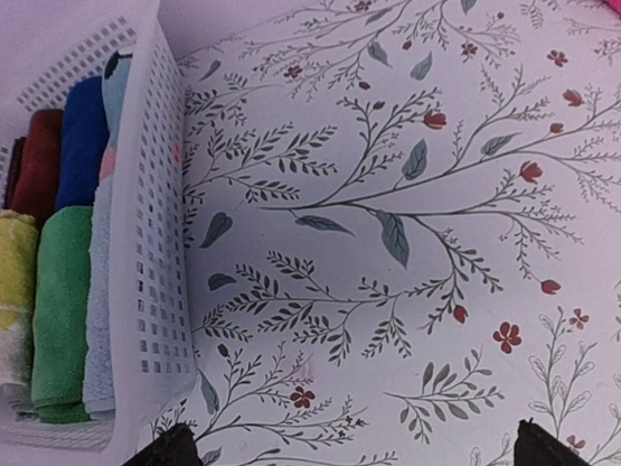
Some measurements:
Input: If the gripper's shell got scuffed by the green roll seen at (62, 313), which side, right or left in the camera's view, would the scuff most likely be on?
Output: Left.
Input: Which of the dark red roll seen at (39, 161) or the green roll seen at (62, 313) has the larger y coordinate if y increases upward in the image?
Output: The dark red roll.
